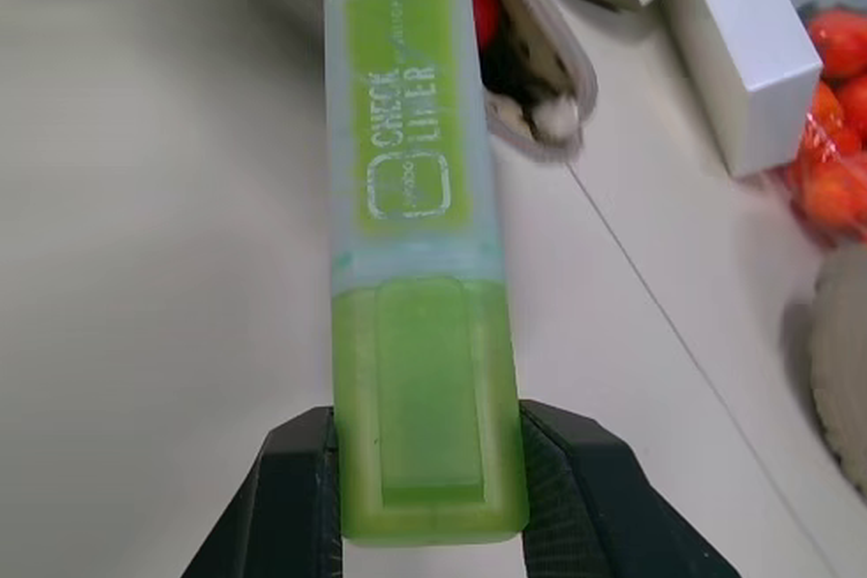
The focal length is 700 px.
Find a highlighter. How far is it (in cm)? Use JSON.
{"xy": [412, 303], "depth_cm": 9.3}
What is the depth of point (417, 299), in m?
0.093
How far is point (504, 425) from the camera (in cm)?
8.8
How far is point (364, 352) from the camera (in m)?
0.092
